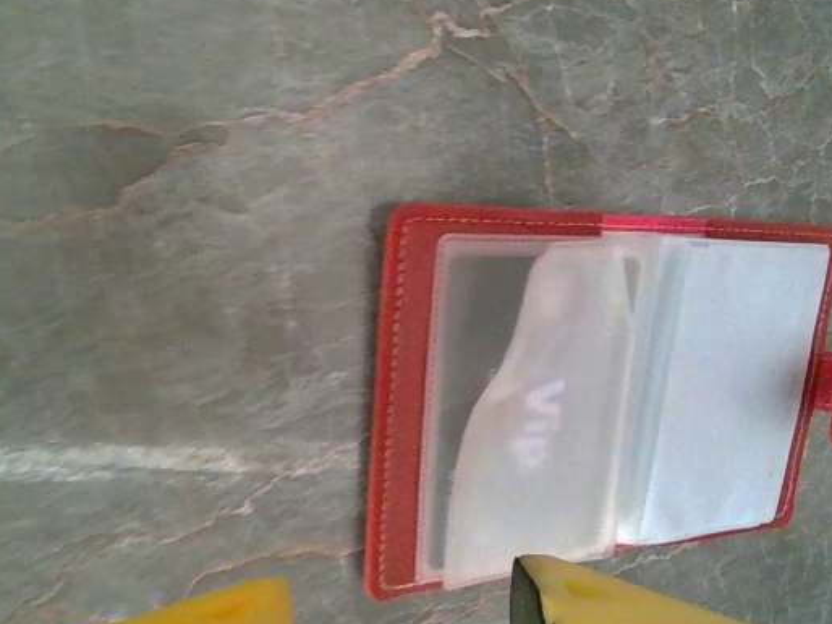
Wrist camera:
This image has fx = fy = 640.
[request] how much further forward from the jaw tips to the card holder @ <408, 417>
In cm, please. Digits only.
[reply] 6.8
